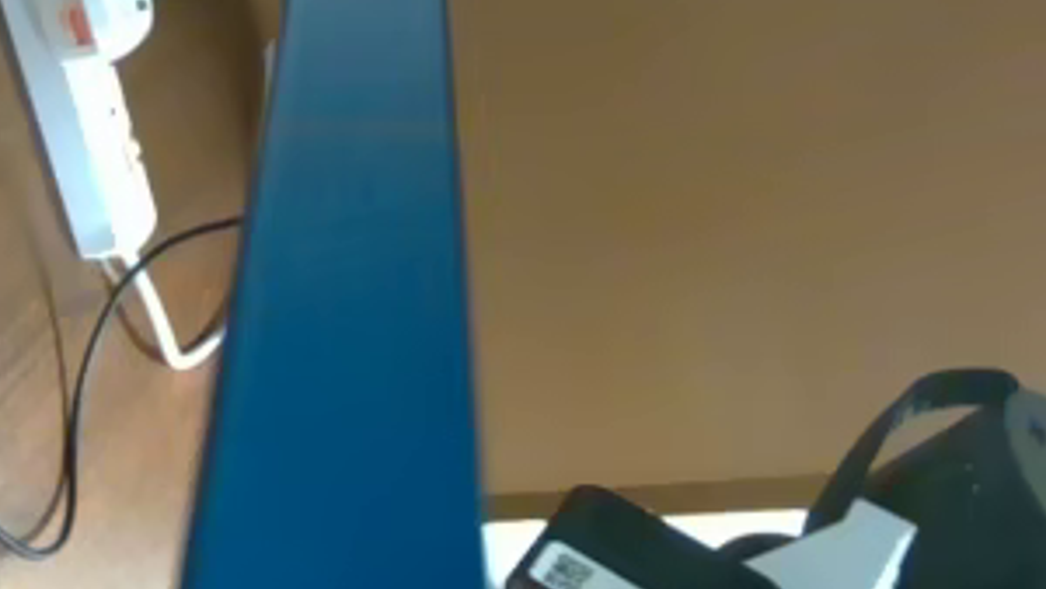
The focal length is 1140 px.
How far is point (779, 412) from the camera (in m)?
0.959
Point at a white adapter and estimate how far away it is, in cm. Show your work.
Location: (78, 12)
Edge pixels: (21, 66), (148, 28)
Apparent size = √((148 − 21)² + (66 − 28)²) = 133 px
Physical size ≈ 6.5 cm
Distance = focal length × physical size ÷ apparent size = 1140 × 6.5 ÷ 133 = 55.7 cm
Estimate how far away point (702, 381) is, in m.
0.959
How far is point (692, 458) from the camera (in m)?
0.976
